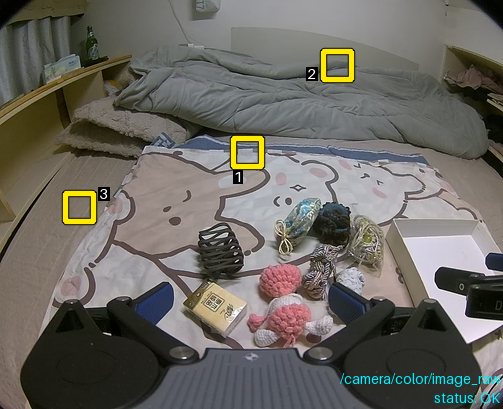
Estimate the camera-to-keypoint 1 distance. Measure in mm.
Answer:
620 millimetres
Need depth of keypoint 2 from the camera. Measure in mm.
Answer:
923 millimetres
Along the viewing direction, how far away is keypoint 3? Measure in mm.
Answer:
488 millimetres
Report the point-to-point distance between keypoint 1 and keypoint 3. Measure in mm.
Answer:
478 millimetres
